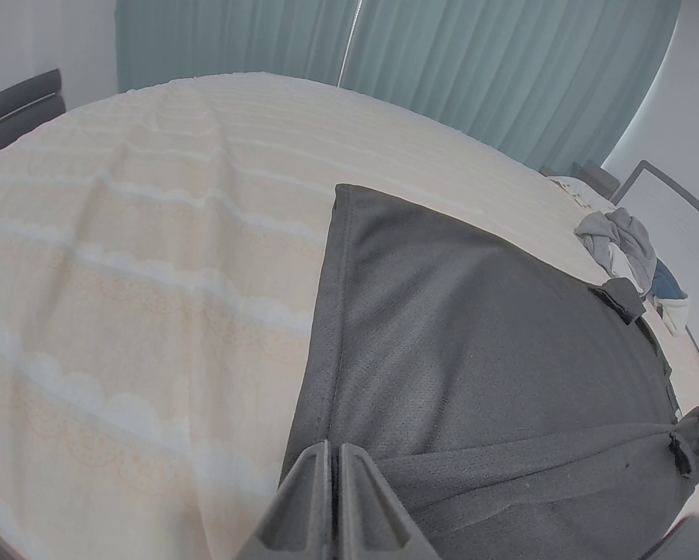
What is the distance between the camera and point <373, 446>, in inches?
Point <373, 446> sits about 3.7 in away.
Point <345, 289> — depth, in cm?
Somewhere near 15.1 cm.
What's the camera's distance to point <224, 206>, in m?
Around 0.177 m.
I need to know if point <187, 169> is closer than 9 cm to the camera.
No
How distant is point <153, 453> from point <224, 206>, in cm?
About 16.3 cm, straight-line.
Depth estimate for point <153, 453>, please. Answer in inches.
Approximately 2.7 in.
